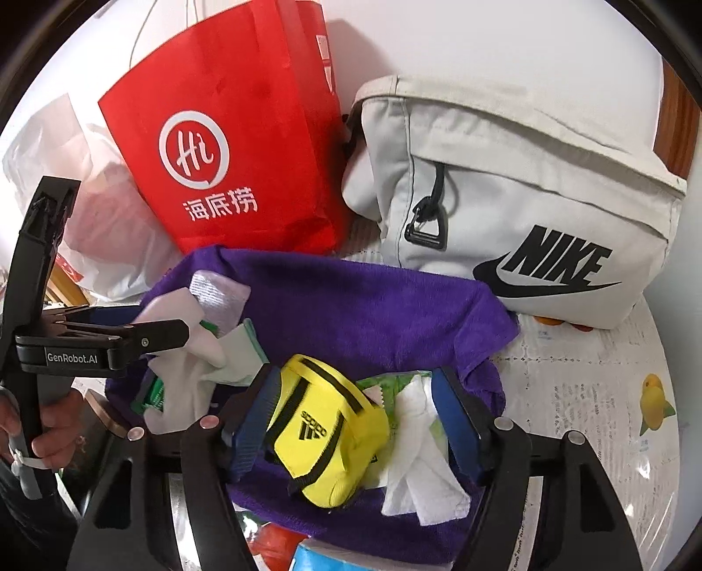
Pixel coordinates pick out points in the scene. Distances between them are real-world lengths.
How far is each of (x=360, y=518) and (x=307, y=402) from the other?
0.088 m

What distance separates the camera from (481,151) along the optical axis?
0.474ft

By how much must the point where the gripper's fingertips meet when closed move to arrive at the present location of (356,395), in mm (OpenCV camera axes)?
(-1, 19, 21)

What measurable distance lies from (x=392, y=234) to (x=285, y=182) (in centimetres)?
10.4

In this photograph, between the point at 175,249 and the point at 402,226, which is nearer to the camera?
the point at 402,226

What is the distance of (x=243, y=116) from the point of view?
0.542 feet

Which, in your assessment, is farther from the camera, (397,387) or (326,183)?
(326,183)

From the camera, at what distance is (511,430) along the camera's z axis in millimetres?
65

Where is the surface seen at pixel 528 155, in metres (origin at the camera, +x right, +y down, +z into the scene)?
(0.116, -0.097, 0.136)

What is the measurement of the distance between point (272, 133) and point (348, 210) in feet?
0.421

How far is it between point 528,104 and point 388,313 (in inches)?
8.08

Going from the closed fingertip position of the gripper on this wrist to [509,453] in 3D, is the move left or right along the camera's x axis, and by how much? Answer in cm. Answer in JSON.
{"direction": "right", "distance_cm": 4.0}

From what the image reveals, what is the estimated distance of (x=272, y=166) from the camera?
204mm

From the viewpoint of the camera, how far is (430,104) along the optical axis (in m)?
0.138

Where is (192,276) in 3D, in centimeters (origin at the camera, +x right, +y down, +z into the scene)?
(-19.3, -2.6, 27.5)

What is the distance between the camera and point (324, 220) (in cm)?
25.1

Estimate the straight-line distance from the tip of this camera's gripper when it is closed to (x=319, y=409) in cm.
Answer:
5.3

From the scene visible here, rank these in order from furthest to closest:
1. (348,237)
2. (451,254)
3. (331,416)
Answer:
(348,237), (451,254), (331,416)

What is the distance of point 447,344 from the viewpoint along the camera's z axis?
0.204 m

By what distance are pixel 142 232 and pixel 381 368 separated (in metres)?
0.343

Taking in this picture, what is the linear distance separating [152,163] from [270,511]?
0.324 m

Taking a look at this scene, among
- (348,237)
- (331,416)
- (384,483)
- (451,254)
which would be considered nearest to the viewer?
(384,483)

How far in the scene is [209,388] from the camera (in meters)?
0.184

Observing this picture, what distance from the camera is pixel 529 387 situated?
181 millimetres

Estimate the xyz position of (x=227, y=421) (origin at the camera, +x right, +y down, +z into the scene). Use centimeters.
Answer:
(-4.0, 3.8, 7.0)

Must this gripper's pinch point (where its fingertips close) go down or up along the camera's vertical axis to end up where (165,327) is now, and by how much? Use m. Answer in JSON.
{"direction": "up", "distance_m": 0.019}

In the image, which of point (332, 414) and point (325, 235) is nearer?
point (332, 414)
